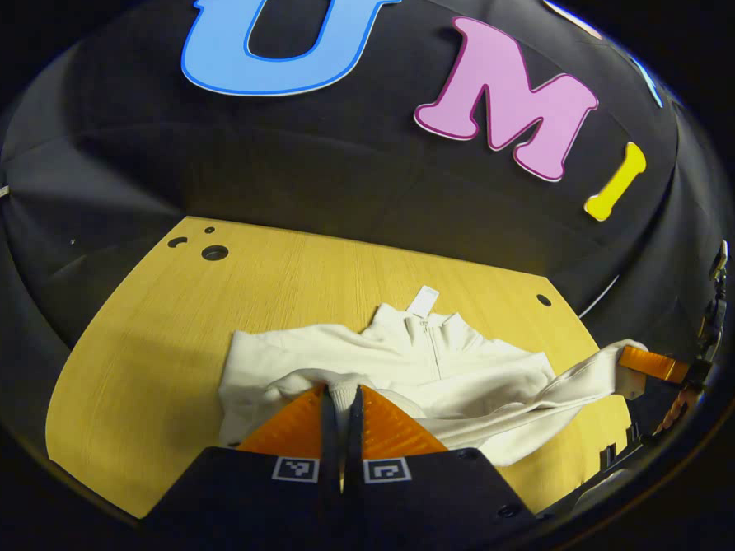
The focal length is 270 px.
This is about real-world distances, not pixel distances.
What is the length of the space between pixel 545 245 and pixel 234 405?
2.410 feet

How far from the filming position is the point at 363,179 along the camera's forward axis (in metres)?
0.422

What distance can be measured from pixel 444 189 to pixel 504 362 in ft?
1.189

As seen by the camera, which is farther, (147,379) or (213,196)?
(213,196)

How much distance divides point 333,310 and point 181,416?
300mm

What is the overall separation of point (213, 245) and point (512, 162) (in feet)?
2.010

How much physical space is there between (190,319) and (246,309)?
0.095 meters

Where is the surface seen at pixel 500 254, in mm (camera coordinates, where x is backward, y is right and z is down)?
(-611, 340, -60)

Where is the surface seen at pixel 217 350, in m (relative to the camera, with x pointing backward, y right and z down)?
(-0.310, -0.205, 0.120)

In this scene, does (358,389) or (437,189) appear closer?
(358,389)

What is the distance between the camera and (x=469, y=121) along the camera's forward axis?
1.039 feet

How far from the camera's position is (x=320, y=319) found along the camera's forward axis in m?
0.410

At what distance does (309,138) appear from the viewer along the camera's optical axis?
0.349 m

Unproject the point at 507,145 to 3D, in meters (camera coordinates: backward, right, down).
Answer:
(-0.353, 0.244, -0.247)

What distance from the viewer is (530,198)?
0.437 meters

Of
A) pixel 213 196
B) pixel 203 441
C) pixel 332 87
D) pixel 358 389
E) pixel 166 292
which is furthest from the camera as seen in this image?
pixel 213 196

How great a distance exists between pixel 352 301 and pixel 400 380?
0.608 feet

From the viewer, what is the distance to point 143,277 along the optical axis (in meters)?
0.362

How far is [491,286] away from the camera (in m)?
0.614

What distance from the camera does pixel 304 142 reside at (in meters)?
0.354

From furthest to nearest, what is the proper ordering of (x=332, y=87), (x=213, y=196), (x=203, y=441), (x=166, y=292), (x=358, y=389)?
1. (x=213, y=196)
2. (x=166, y=292)
3. (x=332, y=87)
4. (x=203, y=441)
5. (x=358, y=389)

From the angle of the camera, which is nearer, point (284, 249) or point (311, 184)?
point (311, 184)

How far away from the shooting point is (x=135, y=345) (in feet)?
0.853
